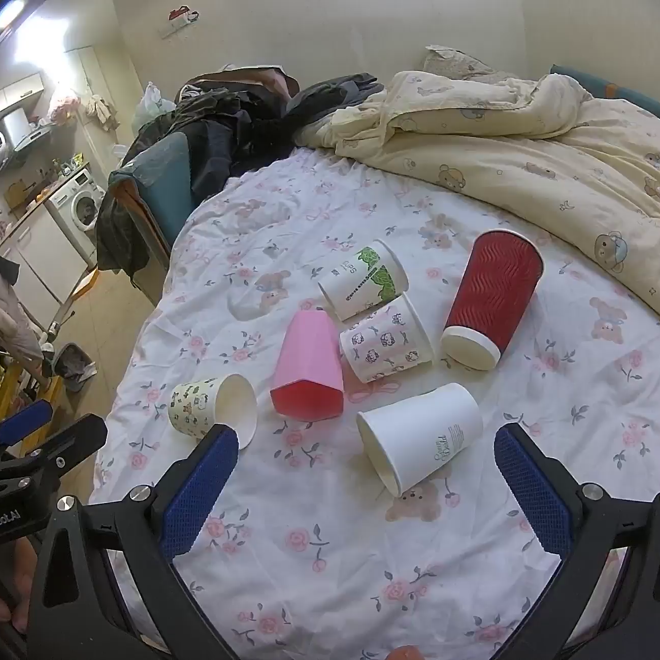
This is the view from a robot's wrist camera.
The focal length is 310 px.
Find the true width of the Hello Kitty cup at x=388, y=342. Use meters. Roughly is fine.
0.07 m
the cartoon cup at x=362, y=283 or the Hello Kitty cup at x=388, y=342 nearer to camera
the Hello Kitty cup
